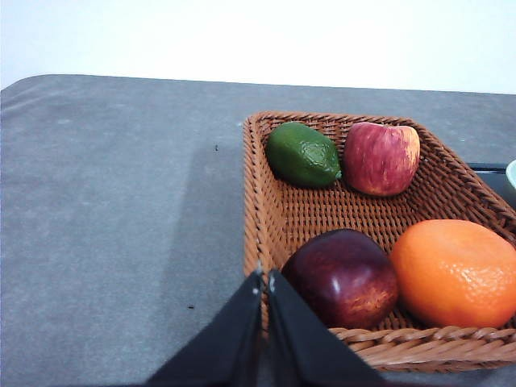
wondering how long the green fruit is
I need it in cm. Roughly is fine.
8cm

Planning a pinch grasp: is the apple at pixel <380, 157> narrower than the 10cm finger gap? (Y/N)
Y

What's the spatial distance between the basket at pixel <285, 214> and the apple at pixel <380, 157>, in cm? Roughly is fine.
10cm

